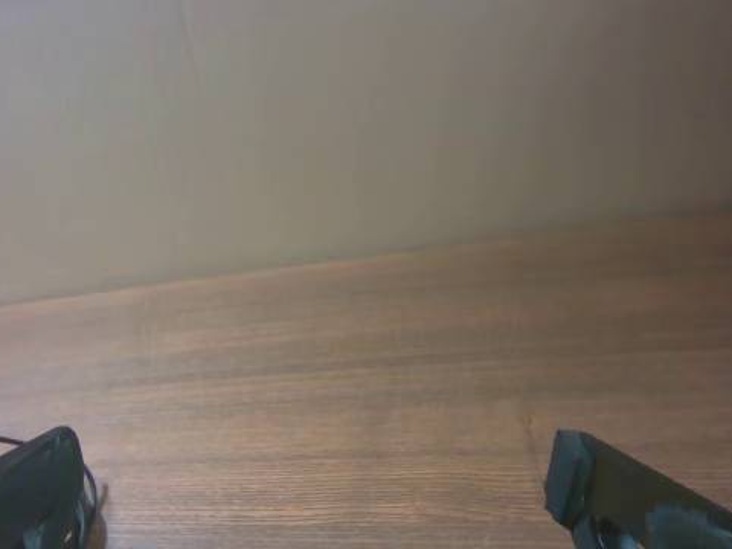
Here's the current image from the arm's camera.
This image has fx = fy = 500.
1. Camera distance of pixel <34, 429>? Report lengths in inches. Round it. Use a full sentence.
The distance between the lens and pixel <34, 429> is 16 in.
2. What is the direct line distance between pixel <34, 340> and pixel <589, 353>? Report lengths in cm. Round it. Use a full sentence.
The direct distance between pixel <34, 340> and pixel <589, 353> works out to 61 cm.
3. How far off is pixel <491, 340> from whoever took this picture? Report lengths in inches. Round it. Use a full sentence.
Pixel <491, 340> appears at a camera distance of 17 in.
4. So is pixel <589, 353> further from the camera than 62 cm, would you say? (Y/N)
N.
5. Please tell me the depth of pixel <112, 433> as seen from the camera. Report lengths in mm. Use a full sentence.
From the viewpoint of this photo, pixel <112, 433> is 395 mm away.
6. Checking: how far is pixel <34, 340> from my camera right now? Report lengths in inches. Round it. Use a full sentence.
Along the camera's viewing axis, pixel <34, 340> is 23 in out.
